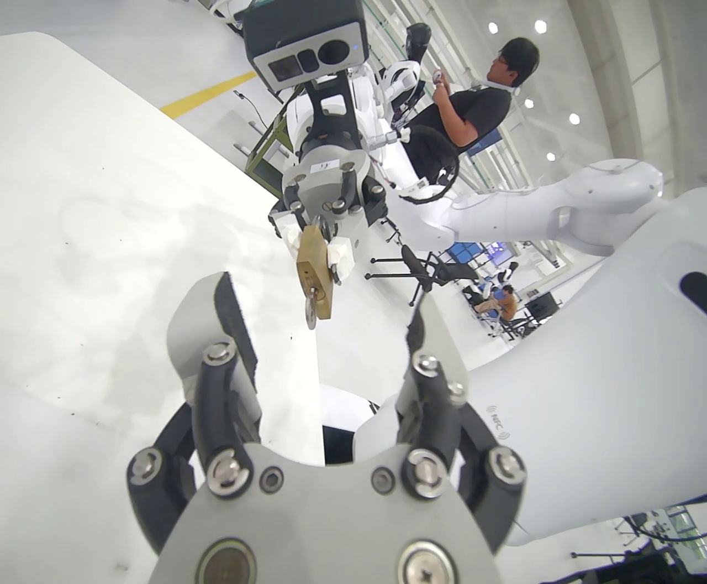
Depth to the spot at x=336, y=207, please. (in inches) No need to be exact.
Roughly 7 in.
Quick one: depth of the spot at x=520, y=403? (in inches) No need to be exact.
I'd say 12 in.
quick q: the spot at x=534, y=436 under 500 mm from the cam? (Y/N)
Y.
